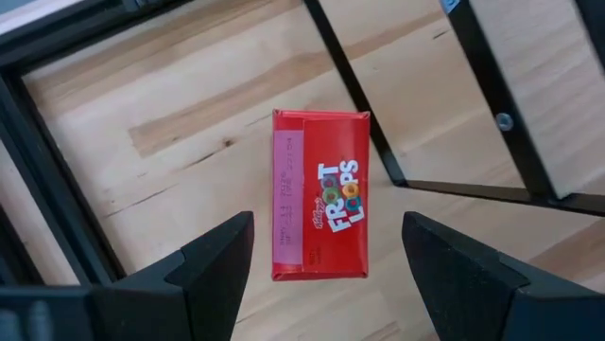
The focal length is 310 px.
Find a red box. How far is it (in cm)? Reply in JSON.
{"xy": [319, 138], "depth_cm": 12.7}
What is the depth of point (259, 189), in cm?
24.5
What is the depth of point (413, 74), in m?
0.26
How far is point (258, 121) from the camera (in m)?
0.24
